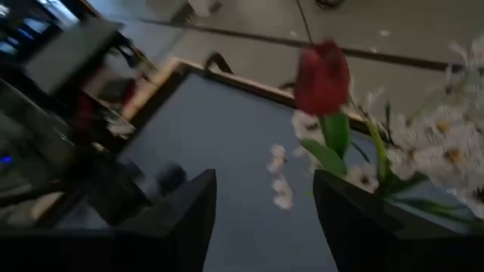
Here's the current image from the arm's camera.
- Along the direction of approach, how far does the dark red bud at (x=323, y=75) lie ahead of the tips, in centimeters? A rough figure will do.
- 5 cm.
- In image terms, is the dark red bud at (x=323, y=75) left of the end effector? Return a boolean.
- False
